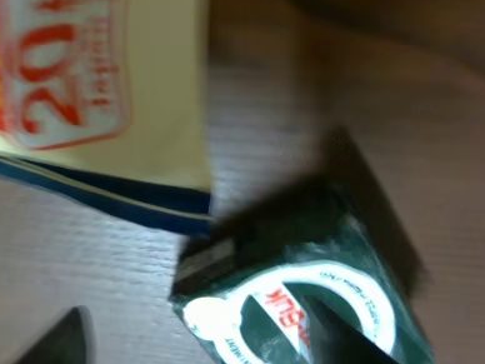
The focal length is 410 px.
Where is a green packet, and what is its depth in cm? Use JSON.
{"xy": [303, 254], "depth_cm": 11.7}
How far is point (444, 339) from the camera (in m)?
0.155
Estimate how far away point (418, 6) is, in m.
0.108
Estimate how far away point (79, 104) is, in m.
0.071
